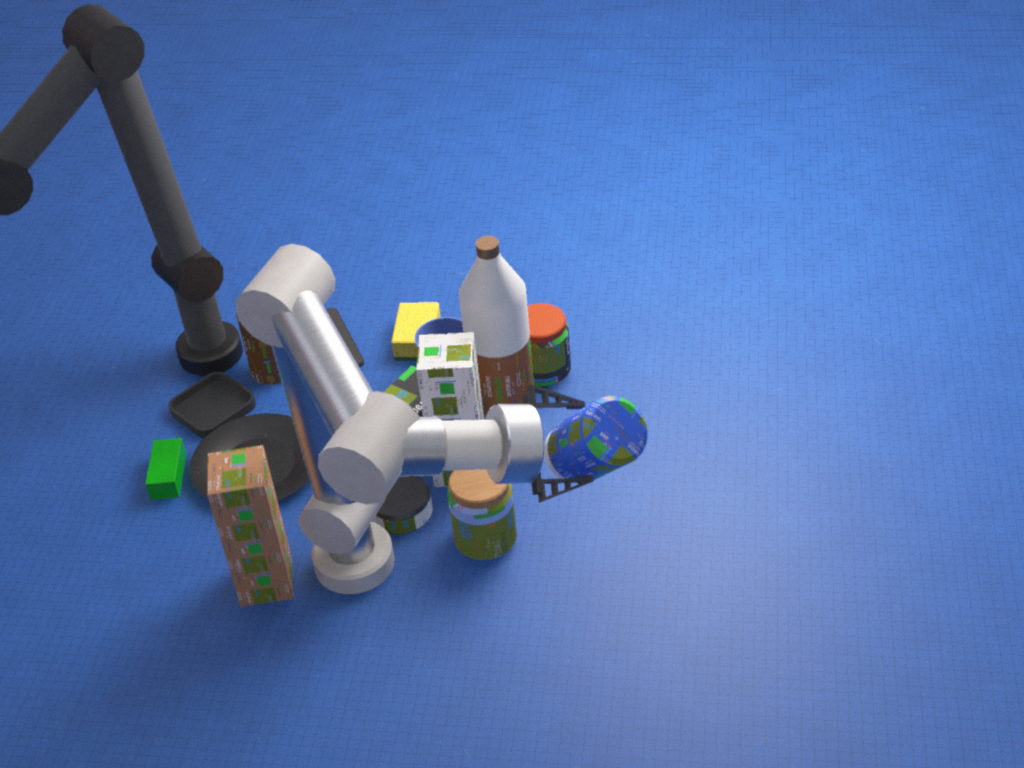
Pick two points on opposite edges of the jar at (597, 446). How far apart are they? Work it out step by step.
Real span ≈ 7.0 cm
Edges: (580, 410), (610, 471)
Span in the image = √((610 − 580)² + (471 − 410)²) = 68 px
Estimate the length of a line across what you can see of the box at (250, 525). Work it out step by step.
Real span ≈ 7.7 cm
Edges: (219, 533), (281, 518)
Span in the image = √((281 − 219)² + (533 − 518)²) = 64 px
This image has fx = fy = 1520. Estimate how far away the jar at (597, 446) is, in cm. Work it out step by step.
Depth = focal length × real span / span in the image = 1520 × 7.0 / 68 = 156.5 cm
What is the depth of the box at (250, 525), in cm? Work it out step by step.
Depth = focal length × real span / span in the image = 1520 × 7.7 / 64 = 182.9 cm
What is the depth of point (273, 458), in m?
2.115
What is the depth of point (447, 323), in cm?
219.8
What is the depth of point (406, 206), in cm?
254.7
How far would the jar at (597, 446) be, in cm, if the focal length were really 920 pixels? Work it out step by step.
Depth = focal length × real span / span in the image = 920 × 7.0 / 68 = 94.7 cm
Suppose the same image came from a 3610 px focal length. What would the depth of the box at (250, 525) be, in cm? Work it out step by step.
Depth = focal length × real span / span in the image = 3610 × 7.7 / 64 = 434.3 cm
